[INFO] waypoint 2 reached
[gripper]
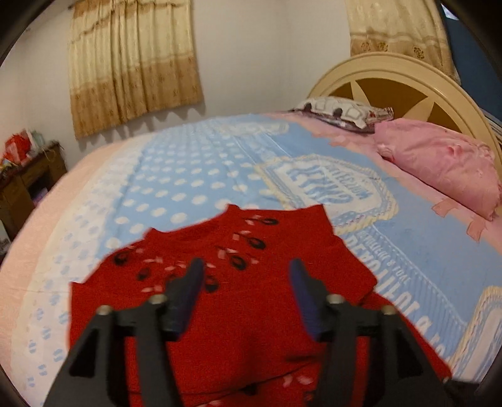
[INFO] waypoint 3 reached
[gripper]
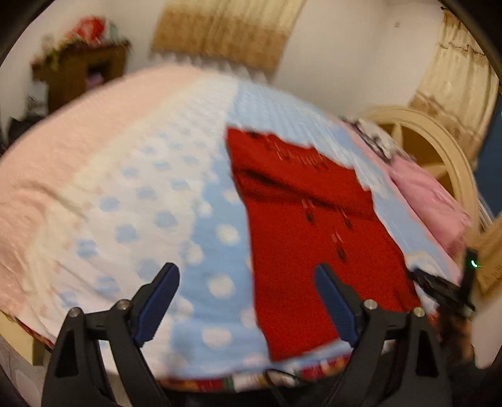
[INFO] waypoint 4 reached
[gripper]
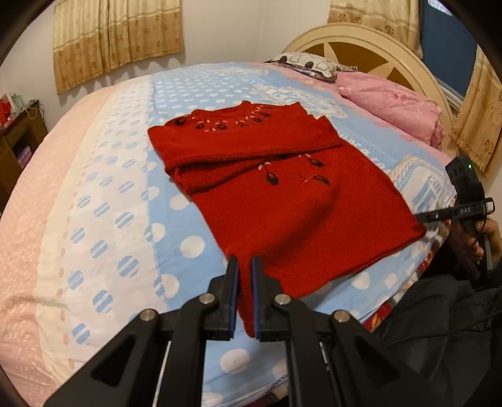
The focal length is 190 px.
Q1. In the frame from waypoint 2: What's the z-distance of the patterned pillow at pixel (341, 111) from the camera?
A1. 82.7 cm

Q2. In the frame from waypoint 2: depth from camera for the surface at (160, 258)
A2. 26.8 cm

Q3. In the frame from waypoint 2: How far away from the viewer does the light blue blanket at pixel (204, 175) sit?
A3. 47.8 cm

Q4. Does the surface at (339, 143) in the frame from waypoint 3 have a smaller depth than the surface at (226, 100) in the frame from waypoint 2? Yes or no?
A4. yes

